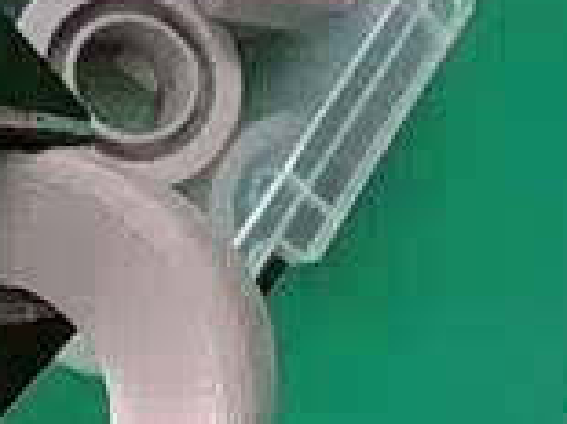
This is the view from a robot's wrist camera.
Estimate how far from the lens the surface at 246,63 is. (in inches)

16 inches.

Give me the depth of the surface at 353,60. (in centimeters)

30 centimeters.

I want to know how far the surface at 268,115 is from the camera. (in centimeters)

35 centimeters.

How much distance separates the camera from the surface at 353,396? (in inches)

18 inches.

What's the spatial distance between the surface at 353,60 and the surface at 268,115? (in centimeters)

6 centimeters.

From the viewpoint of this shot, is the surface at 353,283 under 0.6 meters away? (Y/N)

Y.

